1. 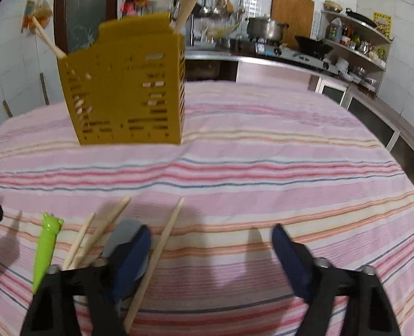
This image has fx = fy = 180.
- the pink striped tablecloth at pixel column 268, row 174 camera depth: 18.2cm
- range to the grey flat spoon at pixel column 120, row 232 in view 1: 12.3cm
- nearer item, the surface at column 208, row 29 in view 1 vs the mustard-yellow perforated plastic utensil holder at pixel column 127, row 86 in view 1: The mustard-yellow perforated plastic utensil holder at pixel column 127, row 86 in view 1
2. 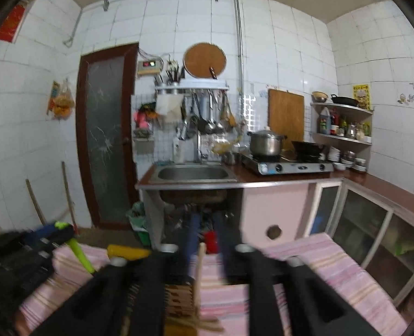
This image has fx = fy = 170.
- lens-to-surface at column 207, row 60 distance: 124.1cm
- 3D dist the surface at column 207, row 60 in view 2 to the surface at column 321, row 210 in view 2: 156.6cm
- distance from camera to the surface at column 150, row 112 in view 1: 19.3cm
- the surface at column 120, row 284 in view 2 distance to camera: 5.0cm
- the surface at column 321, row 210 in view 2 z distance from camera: 110.2cm
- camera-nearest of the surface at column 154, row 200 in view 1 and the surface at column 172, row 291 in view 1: The surface at column 172, row 291 in view 1
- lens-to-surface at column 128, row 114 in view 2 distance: 130.0cm
